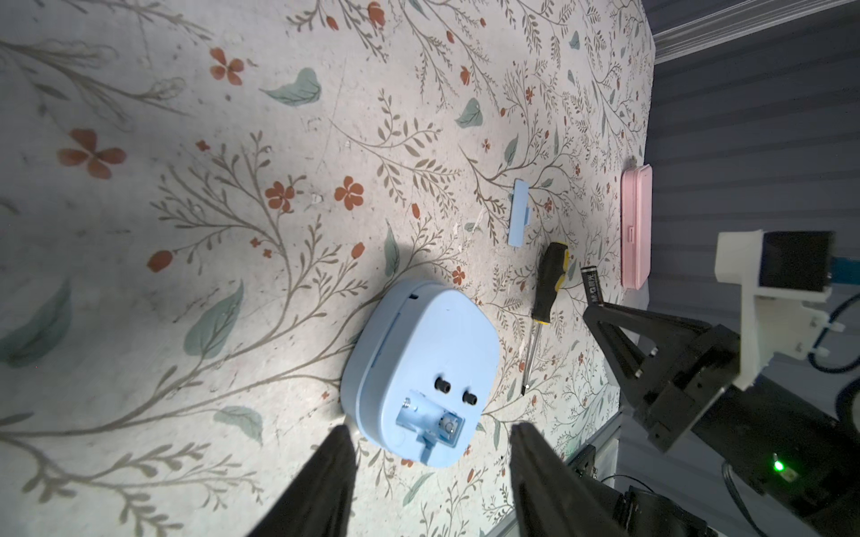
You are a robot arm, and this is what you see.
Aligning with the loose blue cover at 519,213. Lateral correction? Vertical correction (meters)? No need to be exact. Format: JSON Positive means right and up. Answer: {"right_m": 0.08, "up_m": 0.00}
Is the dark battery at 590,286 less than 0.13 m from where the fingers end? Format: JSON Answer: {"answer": false}
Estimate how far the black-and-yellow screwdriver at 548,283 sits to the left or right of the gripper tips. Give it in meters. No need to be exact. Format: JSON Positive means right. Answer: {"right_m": 0.12}
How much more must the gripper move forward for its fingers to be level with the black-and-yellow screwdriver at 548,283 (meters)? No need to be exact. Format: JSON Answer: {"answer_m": 0.20}
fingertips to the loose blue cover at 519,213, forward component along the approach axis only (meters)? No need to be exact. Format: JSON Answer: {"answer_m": 0.21}
